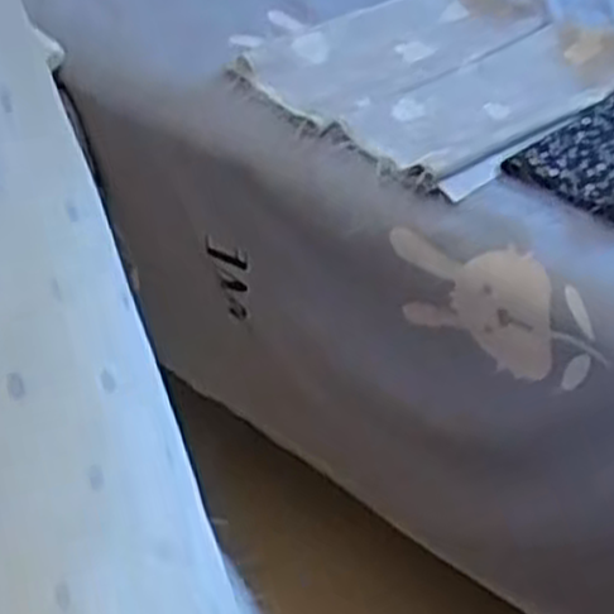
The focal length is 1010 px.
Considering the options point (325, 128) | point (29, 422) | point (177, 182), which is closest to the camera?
point (29, 422)

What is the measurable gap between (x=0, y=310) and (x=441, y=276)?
1.245ft

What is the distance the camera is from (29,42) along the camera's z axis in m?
0.35

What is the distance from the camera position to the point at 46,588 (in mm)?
291

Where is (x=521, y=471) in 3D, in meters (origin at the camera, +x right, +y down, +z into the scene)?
(0.147, 0.113, 0.680)

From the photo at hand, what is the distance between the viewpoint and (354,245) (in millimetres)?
689

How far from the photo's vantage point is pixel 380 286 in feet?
2.29

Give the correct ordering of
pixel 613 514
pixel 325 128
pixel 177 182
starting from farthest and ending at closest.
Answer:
pixel 177 182 > pixel 325 128 > pixel 613 514

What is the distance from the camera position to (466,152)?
2.206ft

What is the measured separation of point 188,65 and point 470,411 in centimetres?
36.7

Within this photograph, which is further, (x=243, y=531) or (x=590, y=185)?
(x=243, y=531)

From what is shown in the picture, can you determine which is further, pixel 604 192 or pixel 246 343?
pixel 246 343

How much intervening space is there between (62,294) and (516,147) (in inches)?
16.59

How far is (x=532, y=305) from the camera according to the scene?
600 mm

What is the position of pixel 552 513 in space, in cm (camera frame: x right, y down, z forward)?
(16.8, 14.1, 67.6)

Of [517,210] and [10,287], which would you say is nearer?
[10,287]

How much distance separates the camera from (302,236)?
742 mm

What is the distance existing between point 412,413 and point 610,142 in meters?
0.24

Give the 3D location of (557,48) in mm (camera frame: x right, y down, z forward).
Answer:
(201, -208, 799)

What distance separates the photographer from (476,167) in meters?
0.67

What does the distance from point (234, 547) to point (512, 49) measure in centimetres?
46.1

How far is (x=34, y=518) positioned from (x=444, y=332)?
0.41m

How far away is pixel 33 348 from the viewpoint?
0.32 meters
